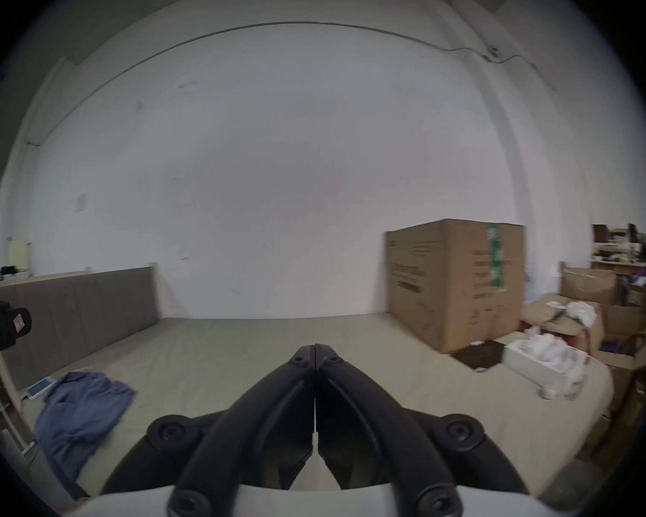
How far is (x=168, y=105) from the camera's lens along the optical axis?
609 mm

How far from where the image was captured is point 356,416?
0.056m

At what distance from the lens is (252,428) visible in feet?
0.146

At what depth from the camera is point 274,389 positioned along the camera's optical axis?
0.067 metres

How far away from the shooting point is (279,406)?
0.194 ft

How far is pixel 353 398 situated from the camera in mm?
63

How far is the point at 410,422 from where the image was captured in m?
0.047

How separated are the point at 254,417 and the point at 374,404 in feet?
0.131

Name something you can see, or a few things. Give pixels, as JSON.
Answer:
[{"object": "big cardboard box", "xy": [455, 282]}]

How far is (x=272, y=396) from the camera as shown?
6.2 cm

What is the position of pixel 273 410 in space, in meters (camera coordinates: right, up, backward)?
(-0.016, -0.051, -0.056)

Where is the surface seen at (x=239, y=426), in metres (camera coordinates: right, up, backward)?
(-0.024, -0.050, -0.044)
